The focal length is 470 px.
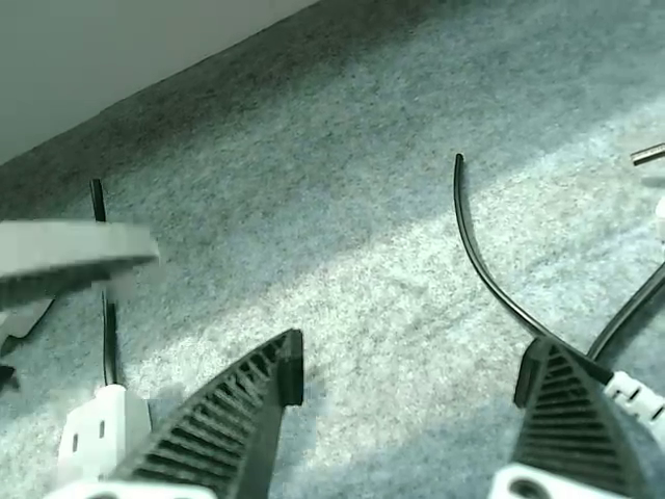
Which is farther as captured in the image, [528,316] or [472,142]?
[472,142]

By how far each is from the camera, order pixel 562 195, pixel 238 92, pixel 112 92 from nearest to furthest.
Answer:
pixel 562 195 < pixel 238 92 < pixel 112 92

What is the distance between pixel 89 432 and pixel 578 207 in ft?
0.702

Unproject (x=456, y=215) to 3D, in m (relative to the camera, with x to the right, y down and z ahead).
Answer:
(0.048, -0.015, 0.201)

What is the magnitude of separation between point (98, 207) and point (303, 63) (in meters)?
0.163

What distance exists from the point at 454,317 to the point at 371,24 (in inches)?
9.03

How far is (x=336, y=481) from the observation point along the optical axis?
0.160m

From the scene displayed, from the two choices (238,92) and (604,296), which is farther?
(238,92)

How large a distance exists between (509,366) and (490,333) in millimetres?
14

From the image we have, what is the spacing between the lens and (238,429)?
0.091m

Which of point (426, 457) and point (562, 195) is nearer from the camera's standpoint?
point (426, 457)

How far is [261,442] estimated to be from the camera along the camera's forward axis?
0.310ft

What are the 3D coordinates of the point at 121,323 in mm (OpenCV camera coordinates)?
(-112, 37, 235)

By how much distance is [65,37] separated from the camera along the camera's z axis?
0.332m

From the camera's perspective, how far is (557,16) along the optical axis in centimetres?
26.3

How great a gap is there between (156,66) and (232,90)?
0.271 feet

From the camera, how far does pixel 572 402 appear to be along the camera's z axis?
94 millimetres

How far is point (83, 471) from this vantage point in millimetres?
172

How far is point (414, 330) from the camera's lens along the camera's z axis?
0.601 feet

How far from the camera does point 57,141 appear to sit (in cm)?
36.6

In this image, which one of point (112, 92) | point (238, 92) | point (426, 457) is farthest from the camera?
point (112, 92)

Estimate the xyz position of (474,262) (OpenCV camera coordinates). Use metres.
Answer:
(0.051, 0.005, 0.184)

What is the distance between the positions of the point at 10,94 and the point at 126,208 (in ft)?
0.501
